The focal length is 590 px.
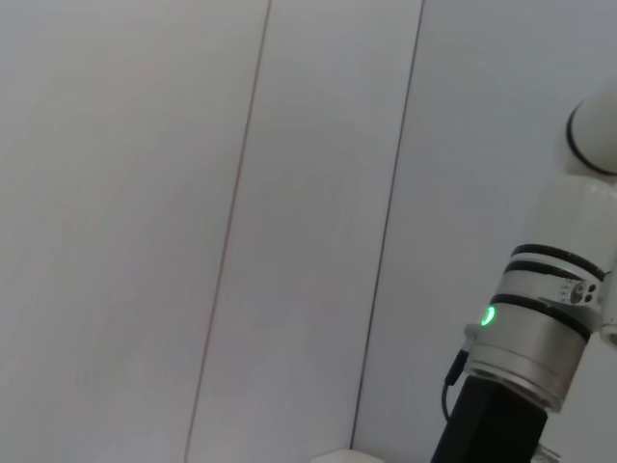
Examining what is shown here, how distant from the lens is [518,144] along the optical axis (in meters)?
0.874

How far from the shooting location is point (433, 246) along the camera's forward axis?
907mm

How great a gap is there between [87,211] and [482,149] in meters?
0.625

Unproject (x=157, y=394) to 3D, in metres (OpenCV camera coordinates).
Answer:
(-0.137, 0.151, 0.561)

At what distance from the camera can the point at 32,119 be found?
16.77 inches

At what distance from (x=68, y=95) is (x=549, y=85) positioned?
2.271ft

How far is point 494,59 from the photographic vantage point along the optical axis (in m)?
0.912

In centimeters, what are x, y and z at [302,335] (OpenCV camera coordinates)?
(0.0, 13.2, 76.9)

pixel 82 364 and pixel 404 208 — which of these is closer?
pixel 82 364

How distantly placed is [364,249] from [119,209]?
0.469 meters

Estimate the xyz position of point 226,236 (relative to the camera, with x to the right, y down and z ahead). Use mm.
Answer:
(-80, 2, 620)

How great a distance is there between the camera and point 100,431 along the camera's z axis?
1.671ft

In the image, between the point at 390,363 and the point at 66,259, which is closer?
the point at 66,259

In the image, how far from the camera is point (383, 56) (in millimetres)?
879

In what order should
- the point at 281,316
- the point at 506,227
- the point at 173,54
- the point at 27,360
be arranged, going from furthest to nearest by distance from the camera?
the point at 506,227, the point at 281,316, the point at 173,54, the point at 27,360

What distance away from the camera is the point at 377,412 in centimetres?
91.0

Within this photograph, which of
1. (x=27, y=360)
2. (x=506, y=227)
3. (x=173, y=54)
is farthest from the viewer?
(x=506, y=227)

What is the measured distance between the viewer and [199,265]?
59.0 centimetres

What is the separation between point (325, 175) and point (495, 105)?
314 millimetres

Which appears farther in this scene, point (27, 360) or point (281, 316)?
point (281, 316)

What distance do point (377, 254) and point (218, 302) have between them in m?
0.376

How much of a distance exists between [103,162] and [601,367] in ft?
2.208

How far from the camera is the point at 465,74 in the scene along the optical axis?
0.929 metres
